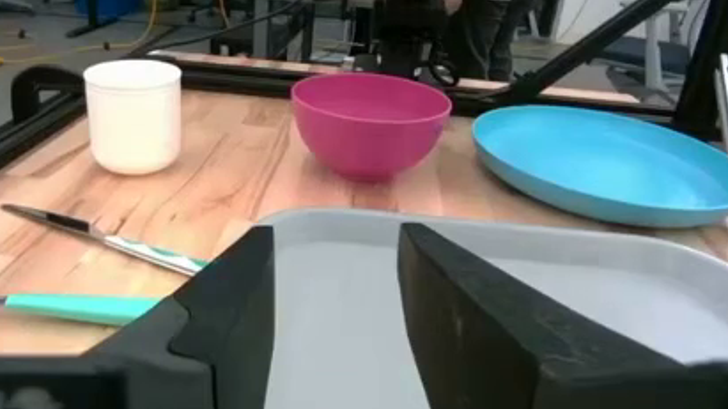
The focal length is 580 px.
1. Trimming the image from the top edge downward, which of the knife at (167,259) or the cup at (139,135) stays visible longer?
the knife
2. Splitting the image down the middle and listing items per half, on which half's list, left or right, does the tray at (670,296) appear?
right
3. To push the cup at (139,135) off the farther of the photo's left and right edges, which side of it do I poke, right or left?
left
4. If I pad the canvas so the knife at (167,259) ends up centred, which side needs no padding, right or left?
right
